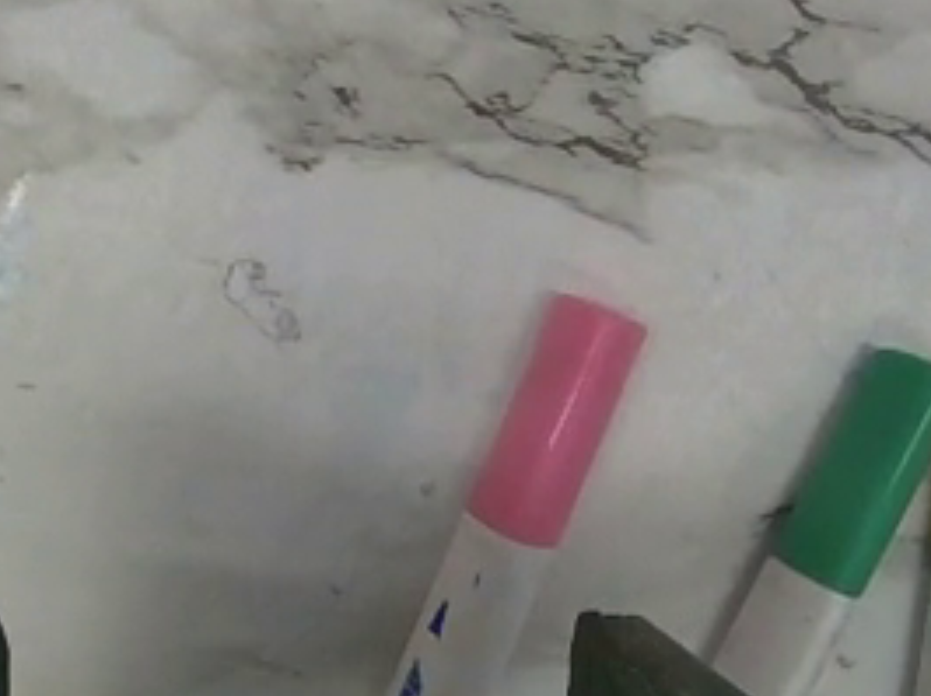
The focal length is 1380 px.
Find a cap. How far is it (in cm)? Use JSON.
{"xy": [901, 396], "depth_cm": 17.1}
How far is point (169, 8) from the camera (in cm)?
16.9
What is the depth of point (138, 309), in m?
0.176
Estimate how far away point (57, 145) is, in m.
0.172
